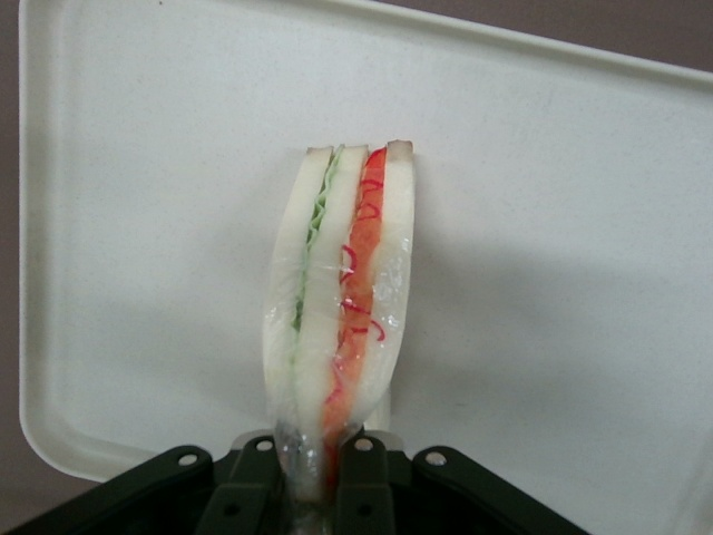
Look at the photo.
Estimate how far from the lens the pale tray at (557, 223) is. Measure in meters.

0.200

Which would the camera see as farther away: pixel (380, 215) or the sandwich?

pixel (380, 215)

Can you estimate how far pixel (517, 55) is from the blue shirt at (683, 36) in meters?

not found

